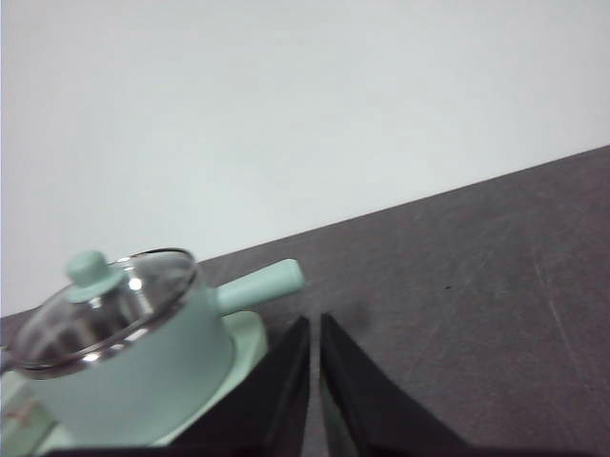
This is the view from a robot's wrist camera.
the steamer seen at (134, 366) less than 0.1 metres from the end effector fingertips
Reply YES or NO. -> NO.
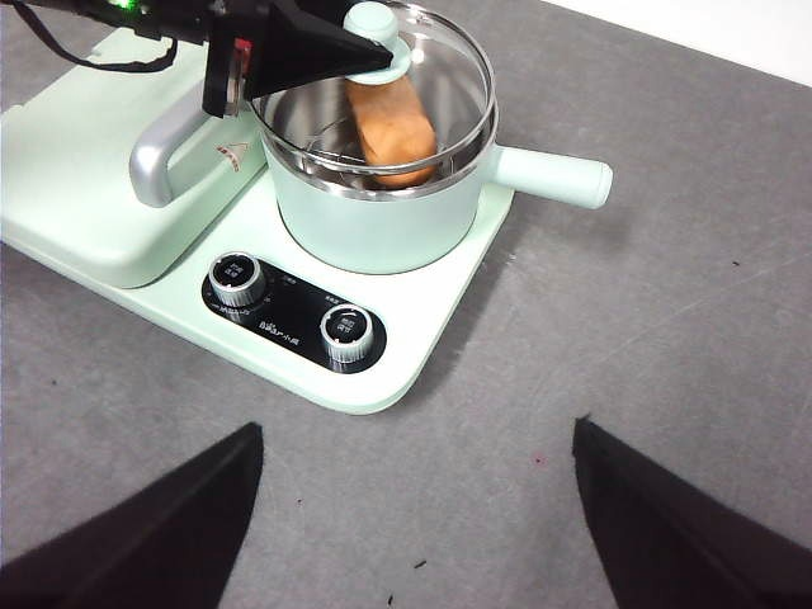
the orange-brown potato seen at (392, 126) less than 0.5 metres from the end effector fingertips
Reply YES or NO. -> YES.
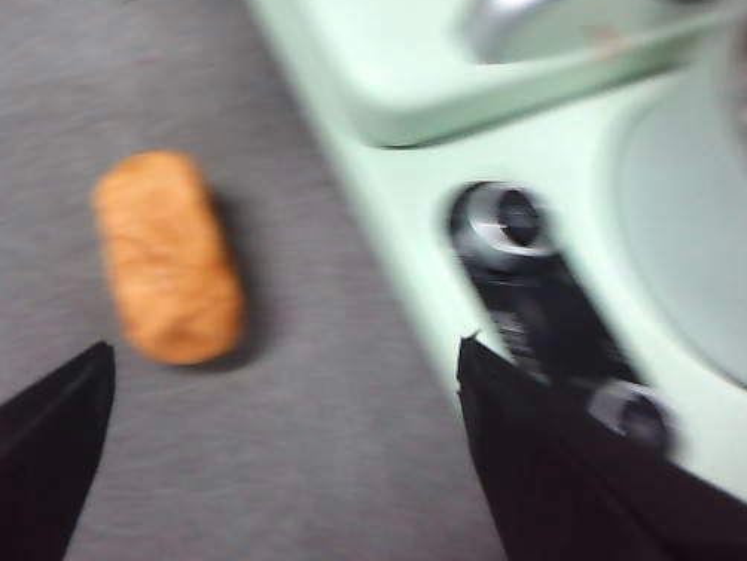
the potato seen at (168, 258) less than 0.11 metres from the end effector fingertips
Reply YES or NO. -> NO.
